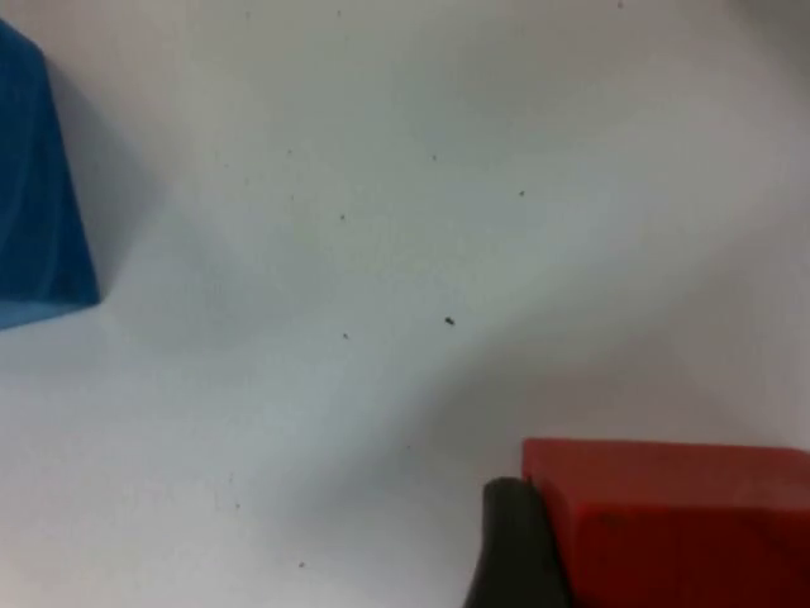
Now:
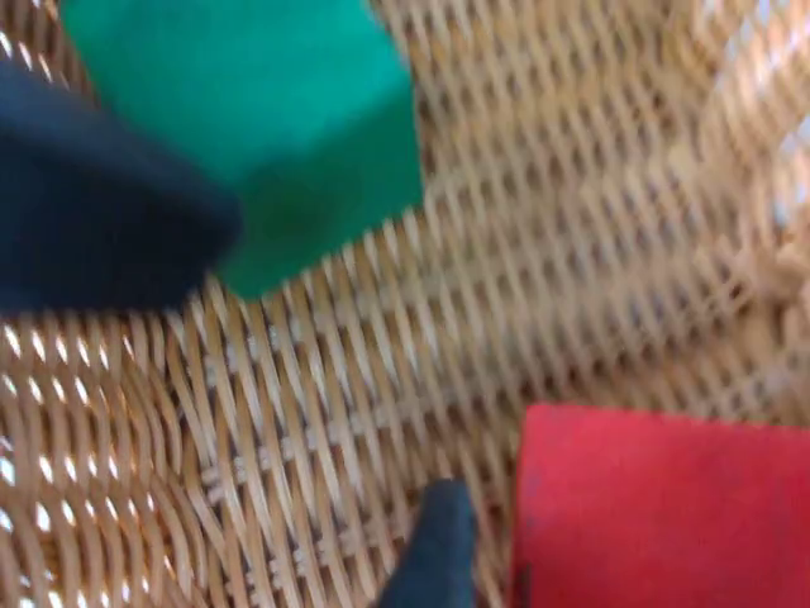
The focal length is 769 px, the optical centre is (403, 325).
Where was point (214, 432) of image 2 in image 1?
out of view
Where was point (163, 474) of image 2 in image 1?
out of view
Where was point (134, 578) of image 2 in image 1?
out of view
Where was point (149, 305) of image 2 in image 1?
moved
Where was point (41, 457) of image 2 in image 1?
out of view
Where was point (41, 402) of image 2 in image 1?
out of view
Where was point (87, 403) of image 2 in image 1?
out of view
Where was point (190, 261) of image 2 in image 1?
moved
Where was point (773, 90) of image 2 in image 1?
out of view
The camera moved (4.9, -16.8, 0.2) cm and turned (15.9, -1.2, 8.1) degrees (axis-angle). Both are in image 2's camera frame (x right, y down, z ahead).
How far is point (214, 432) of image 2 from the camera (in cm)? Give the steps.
Same point in image 1: out of view, so can't triangulate
Estimated depth ≈ 17.2 cm
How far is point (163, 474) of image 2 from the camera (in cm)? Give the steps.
Same point in image 1: out of view, so can't triangulate
Estimated depth ≈ 16.5 cm
